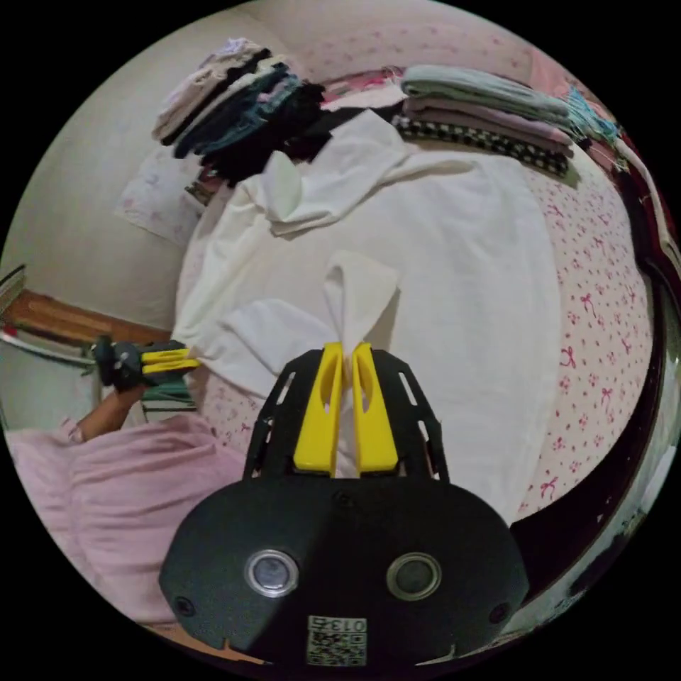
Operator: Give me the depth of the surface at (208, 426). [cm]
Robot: That's 37.8 centimetres.
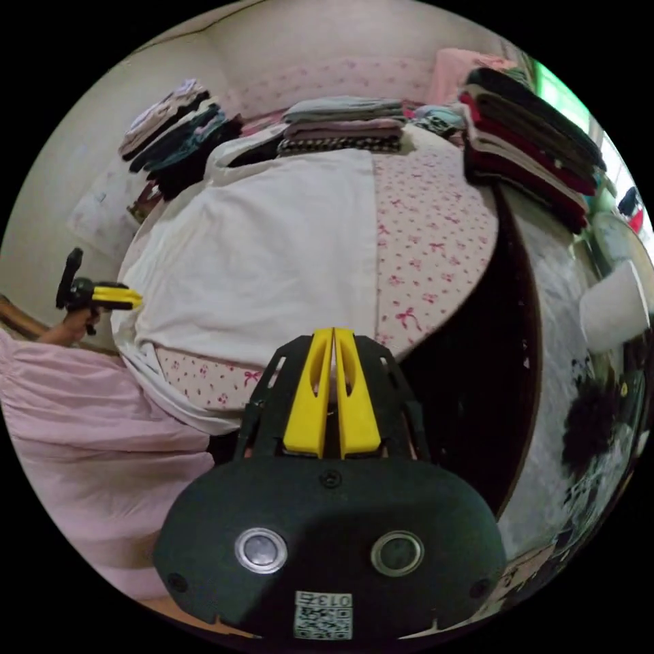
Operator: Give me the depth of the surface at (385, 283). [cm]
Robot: That's 28.4 centimetres.
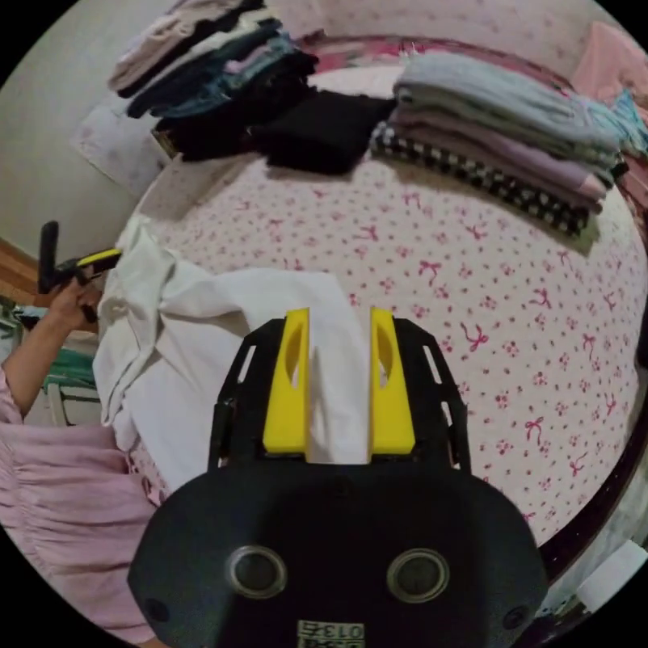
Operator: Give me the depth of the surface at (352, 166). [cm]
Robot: That's 37.2 centimetres.
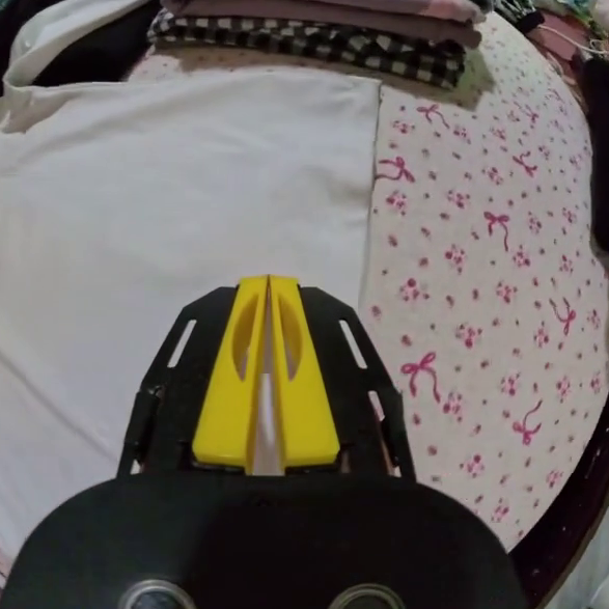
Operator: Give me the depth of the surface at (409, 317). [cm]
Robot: That's 22.0 centimetres.
